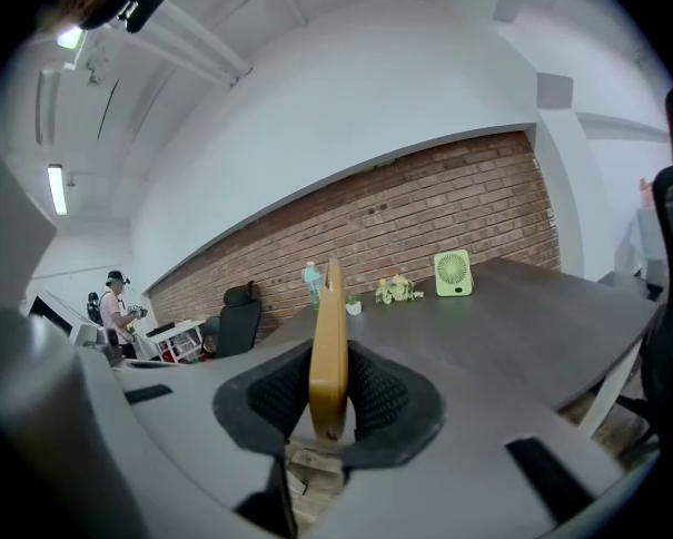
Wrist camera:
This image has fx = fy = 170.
**Judging by depth only, is point [364, 216] nearer to the viewer than point [389, 288]? True or false?**
False

**Q: distance between point [364, 216] and point [354, 148], in meters?**
Approximately 0.372 metres.

**How far off is point [236, 133] from whoever took this picture, in meters?**
It's roughly 0.932 metres from the lens.

**Checking: how far is point [353, 319] from point [389, 288], in meters?**
roughly 0.211 metres

